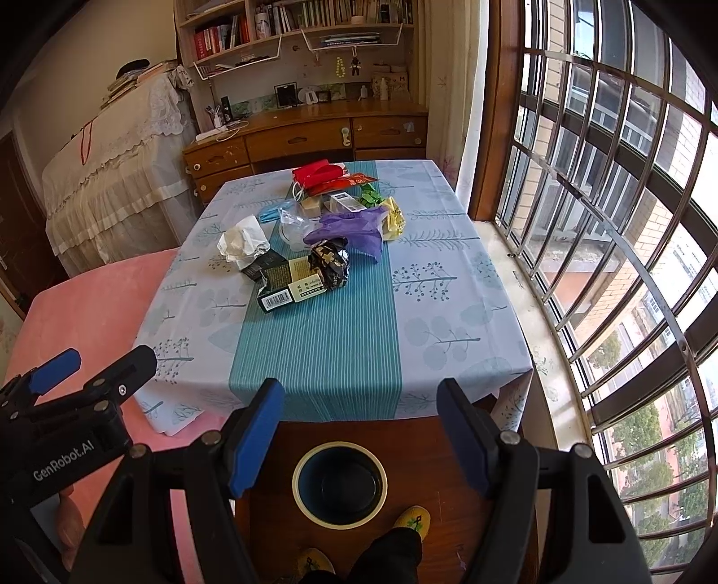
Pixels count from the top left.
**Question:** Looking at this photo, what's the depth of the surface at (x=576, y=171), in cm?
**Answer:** 50.9

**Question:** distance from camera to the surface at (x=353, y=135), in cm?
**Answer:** 103.4

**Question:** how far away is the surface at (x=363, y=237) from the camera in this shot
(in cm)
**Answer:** 39.4

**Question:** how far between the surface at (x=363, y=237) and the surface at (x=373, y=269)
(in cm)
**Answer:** 6.5

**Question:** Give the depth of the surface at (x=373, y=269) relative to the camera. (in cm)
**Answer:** 44.3

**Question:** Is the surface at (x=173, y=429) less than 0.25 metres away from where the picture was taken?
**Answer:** No.

